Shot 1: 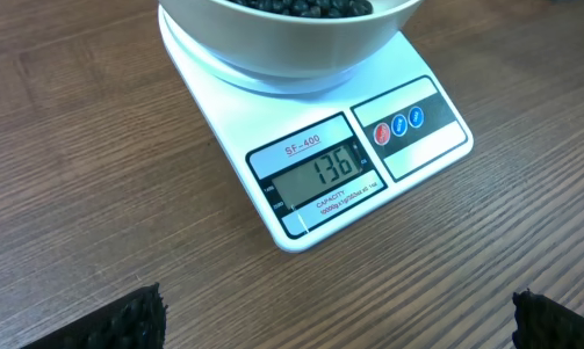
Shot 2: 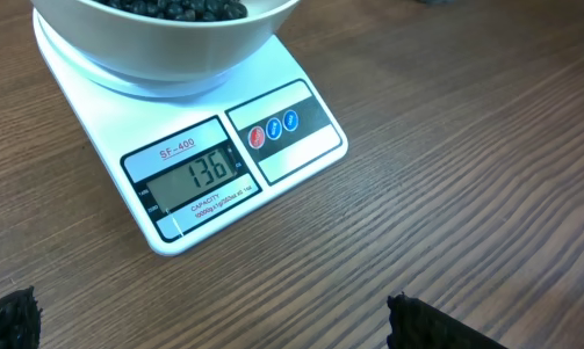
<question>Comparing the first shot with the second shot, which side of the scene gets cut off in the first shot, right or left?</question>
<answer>Right.</answer>
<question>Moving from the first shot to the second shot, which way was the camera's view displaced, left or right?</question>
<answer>Right.</answer>
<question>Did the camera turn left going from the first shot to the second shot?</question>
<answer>No.</answer>
